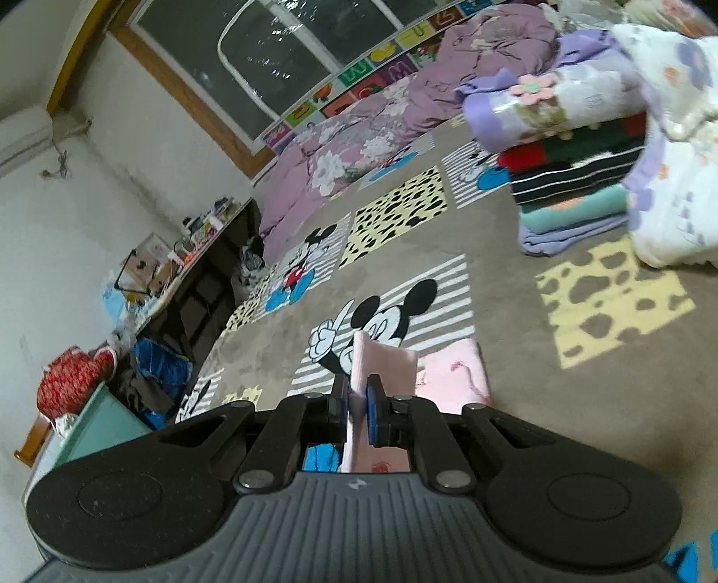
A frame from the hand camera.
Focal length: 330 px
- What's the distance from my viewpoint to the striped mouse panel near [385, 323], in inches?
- 17.9 in.
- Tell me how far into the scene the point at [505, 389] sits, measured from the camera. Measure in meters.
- 0.263 m.
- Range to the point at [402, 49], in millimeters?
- 1216 mm.
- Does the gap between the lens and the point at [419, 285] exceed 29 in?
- No.
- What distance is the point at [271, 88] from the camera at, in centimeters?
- 142.0 cm.
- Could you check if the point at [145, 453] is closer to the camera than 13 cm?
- Yes.
